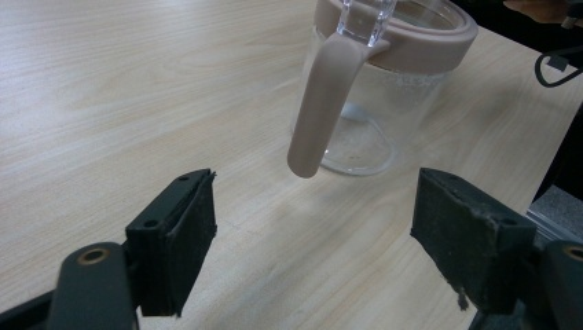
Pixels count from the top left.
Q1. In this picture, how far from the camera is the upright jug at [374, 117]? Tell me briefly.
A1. Somewhere near 0.156 metres.

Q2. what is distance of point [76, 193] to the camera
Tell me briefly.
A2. Estimated at 0.149 metres.

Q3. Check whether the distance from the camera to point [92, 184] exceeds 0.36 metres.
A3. no

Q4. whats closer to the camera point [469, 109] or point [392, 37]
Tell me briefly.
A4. I'd say point [392, 37].

